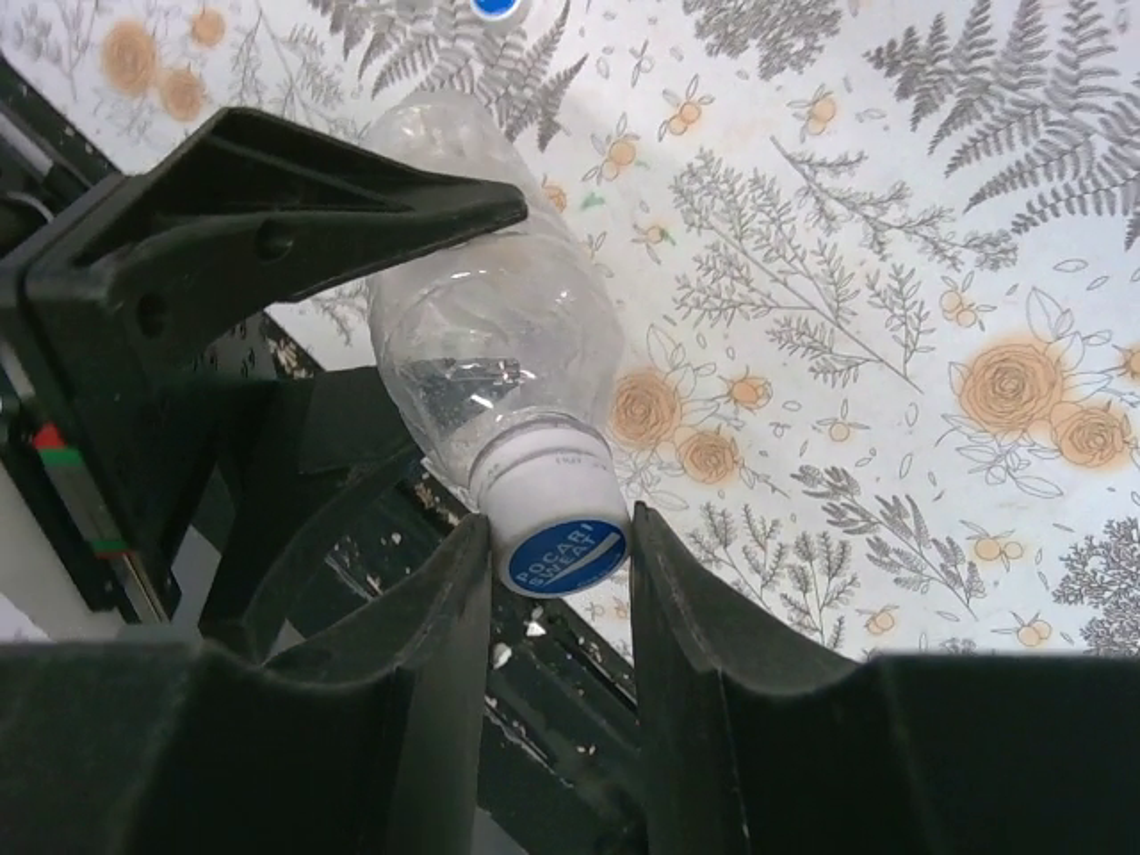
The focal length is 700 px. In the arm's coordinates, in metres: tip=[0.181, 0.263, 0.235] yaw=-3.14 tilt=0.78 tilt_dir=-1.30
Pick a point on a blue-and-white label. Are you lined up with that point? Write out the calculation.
Blue-and-white label: pixel (567, 556)
Spot straight below the gripper: (564, 525)
Offset right in the picture ~ 0.003 m
Offset up in the picture ~ -0.004 m
Picture right, in the arm's axes = (cos(yaw), sin(yaw)) = (cos(-3.14), sin(-3.14)) = (-1.000, -0.002)
Picture up, in the arm's axes = (-sin(yaw), cos(yaw)) = (0.002, -1.000)
Move = offset right * picture right + offset up * picture up = 0.003 * (-1.000, -0.002) + (-0.004) * (0.002, -1.000) = (-0.003, 0.004) m
Goal = tip + move = (0.181, 0.263) + (-0.003, 0.004) = (0.178, 0.267) m
Distance to move = sqrt((-0.003)**2 + 0.004**2) = 0.005 m
Lined up (within 0.02 m)? 0.005 < 0.02, so yes
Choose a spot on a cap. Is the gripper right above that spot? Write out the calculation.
Cap: pixel (544, 485)
Spot straight below the gripper: (564, 525)
Offset right in the picture ~ -0.001 m
Offset up in the picture ~ 0.011 m
Picture right, in the arm's axes = (cos(yaw), sin(yaw)) = (cos(-3.14), sin(-3.14)) = (-1.000, -0.002)
Picture up, in the arm's axes = (-sin(yaw), cos(yaw)) = (0.002, -1.000)
Move = offset right * picture right + offset up * picture up = -0.001 * (-1.000, -0.002) + 0.011 * (0.002, -1.000) = (0.001, -0.011) m
Goal = tip + move = (0.181, 0.263) + (0.001, -0.011) = (0.182, 0.252) m
Distance to move = sqrt(0.001**2 + (-0.011)**2) = 0.011 m
Lined up (within 0.02 m)? 0.011 < 0.02, so yes
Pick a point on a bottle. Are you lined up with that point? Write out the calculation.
Bottle: pixel (496, 330)
Spot straight below the gripper: (564, 525)
Offset right in the picture ~ -0.021 m
Offset up in the picture ~ 0.041 m
Picture right, in the arm's axes = (cos(yaw), sin(yaw)) = (cos(-3.14), sin(-3.14)) = (-1.000, -0.002)
Picture up, in the arm's axes = (-sin(yaw), cos(yaw)) = (0.002, -1.000)
Move = offset right * picture right + offset up * picture up = -0.021 * (-1.000, -0.002) + 0.041 * (0.002, -1.000) = (0.021, -0.041) m
Goal = tip + move = (0.181, 0.263) + (0.021, -0.041) = (0.202, 0.222) m
Distance to move = sqrt(0.021**2 + (-0.041)**2) = 0.046 m
Lined up (within 0.02 m)? 0.046 >= 0.02, so no
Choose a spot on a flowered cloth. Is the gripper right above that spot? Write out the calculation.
Flowered cloth: pixel (852, 212)
Spot straight below the gripper: (564, 525)
Offset right in the picture ~ 0.079 m
Offset up in the picture ~ 0.101 m
Picture right, in the arm's axes = (cos(yaw), sin(yaw)) = (cos(-3.14), sin(-3.14)) = (-1.000, -0.002)
Picture up, in the arm's axes = (-sin(yaw), cos(yaw)) = (0.002, -1.000)
Move = offset right * picture right + offset up * picture up = 0.079 * (-1.000, -0.002) + 0.101 * (0.002, -1.000) = (-0.079, -0.101) m
Goal = tip + move = (0.181, 0.263) + (-0.079, -0.101) = (0.102, 0.162) m
Distance to move = sqrt((-0.079)**2 + (-0.101)**2) = 0.128 m
Lined up (within 0.02 m)? 0.128 >= 0.02, so no
